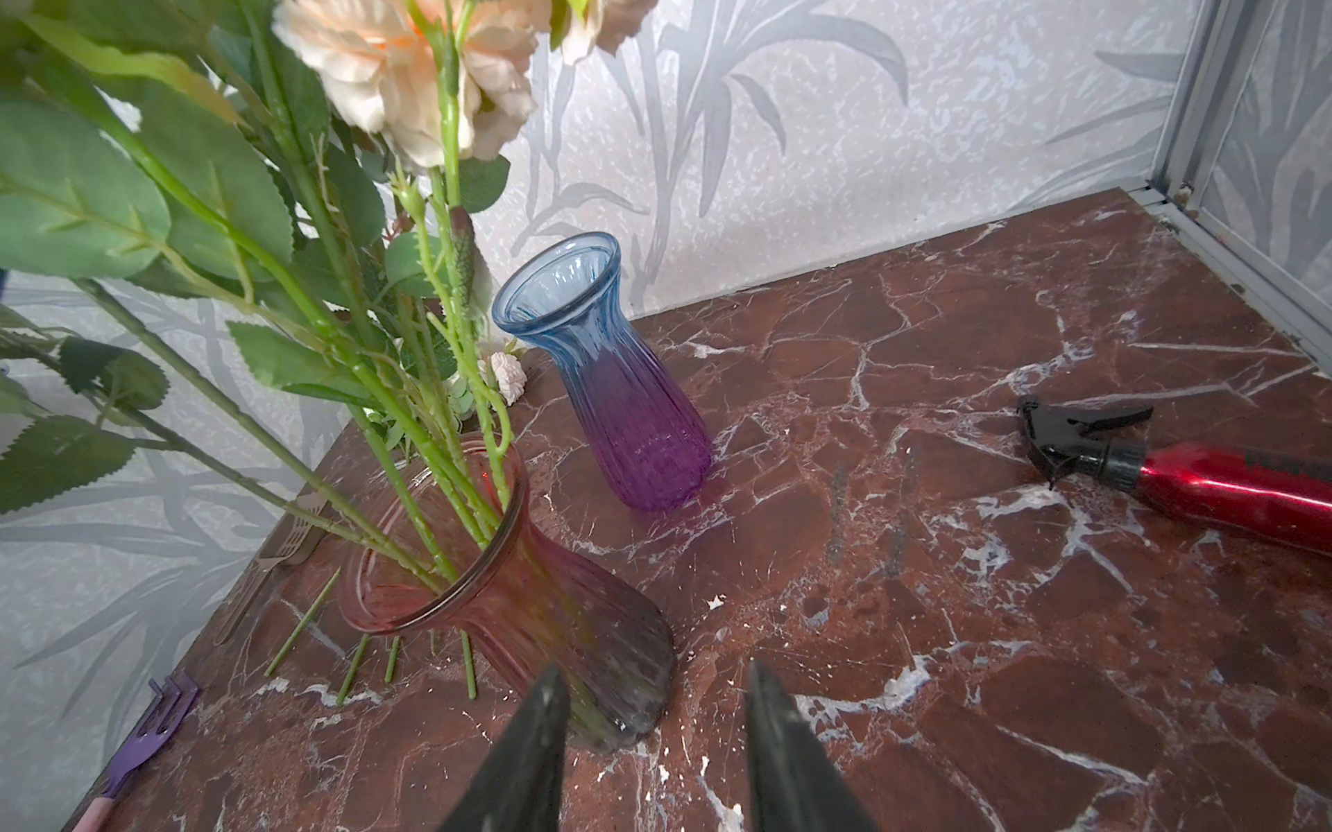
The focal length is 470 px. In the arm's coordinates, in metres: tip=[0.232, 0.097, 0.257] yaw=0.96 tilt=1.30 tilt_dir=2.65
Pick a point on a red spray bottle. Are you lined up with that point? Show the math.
Red spray bottle: pixel (1186, 466)
Where the gripper would land, going straight down: below the image
Gap right in the image ≈ 0.248 m
Gap up in the image ≈ 0.143 m
Image right, in the arm's axes = (cos(yaw), sin(yaw)) = (cos(0.96), sin(0.96)) = (0.574, 0.819)
Image up, in the arm's axes = (-sin(yaw), cos(yaw)) = (-0.819, 0.574)
Move = gap right × image right + gap up × image up = 0.248 × (0.574, 0.819) + 0.143 × (-0.819, 0.574) = (0.025, 0.285) m
Target = tip + move = (0.232, 0.097) + (0.025, 0.285) = (0.257, 0.382) m
Distance to move = √(0.025² + 0.285²) = 0.286 m
Lined up (within 0.02 m)? 0.286 ≥ 0.02, so no
